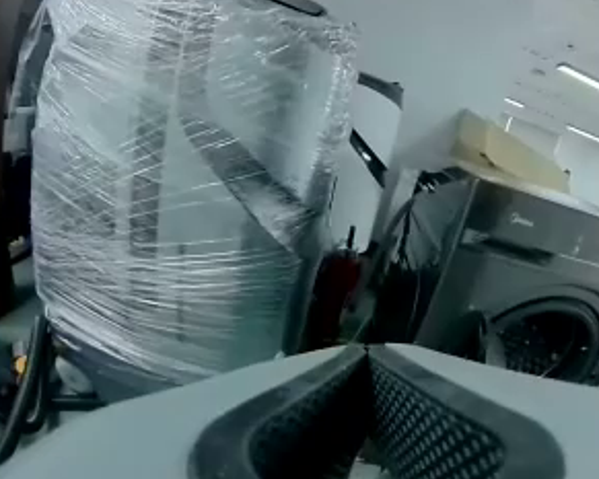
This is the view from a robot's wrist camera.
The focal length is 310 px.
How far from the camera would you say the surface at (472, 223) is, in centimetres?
49.8 centimetres.
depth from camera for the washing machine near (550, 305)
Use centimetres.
50.9 centimetres.
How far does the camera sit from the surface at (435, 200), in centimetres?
71.8 centimetres.
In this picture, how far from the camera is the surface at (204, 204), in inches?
21.5 inches.
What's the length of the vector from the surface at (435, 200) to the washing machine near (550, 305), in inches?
14.3 inches.
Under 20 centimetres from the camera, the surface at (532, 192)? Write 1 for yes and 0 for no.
0
